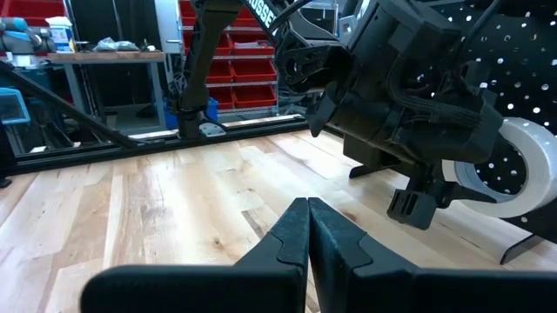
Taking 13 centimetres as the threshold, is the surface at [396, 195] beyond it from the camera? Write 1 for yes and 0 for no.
1
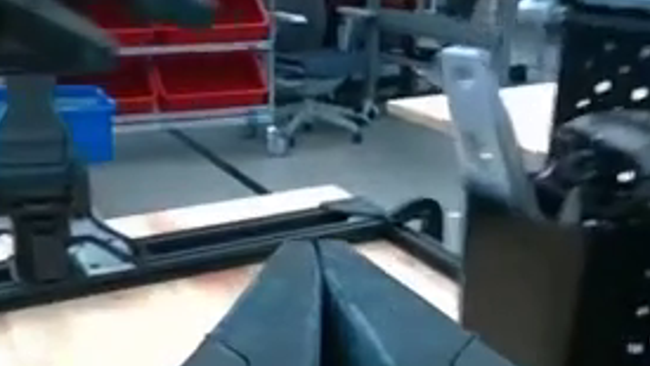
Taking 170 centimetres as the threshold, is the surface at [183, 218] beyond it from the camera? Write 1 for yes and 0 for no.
0
